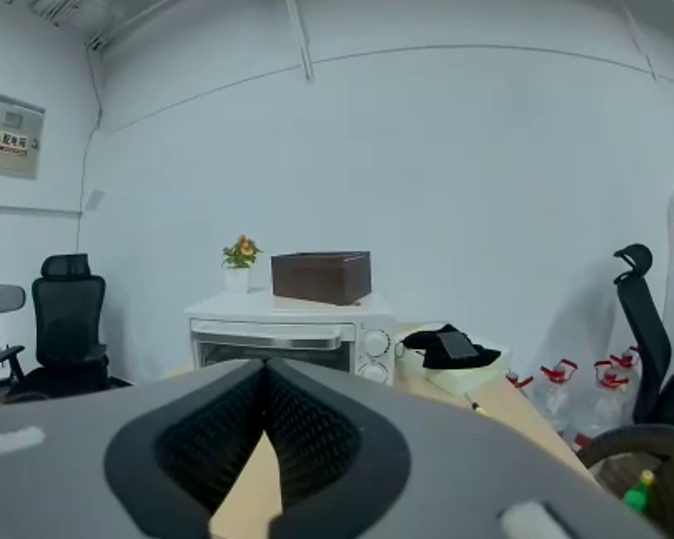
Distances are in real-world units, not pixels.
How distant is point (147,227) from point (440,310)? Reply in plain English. As the crow flies, point (440,310) to point (147,227) is 178.4 centimeters.
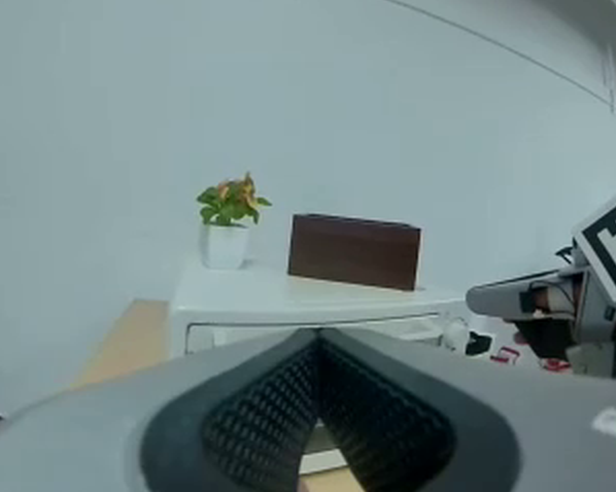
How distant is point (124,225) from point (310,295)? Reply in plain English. As the crow flies, point (310,295) to point (124,225) is 89.1 centimeters.
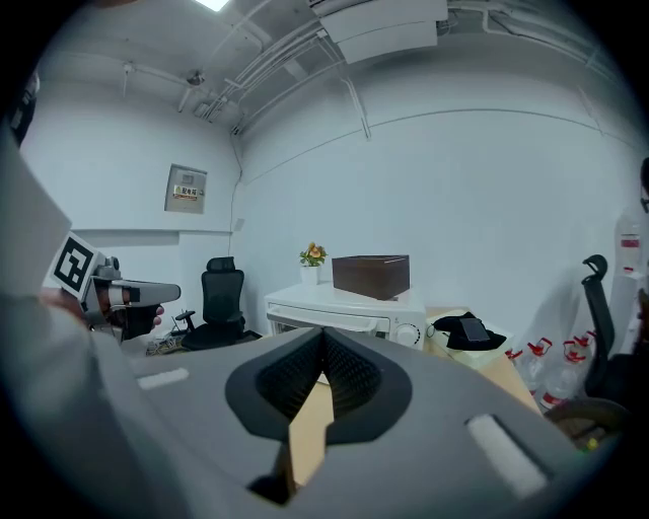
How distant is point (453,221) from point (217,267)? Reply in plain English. As the crow flies, point (217,267) to point (453,221) is 218.6 centimeters.
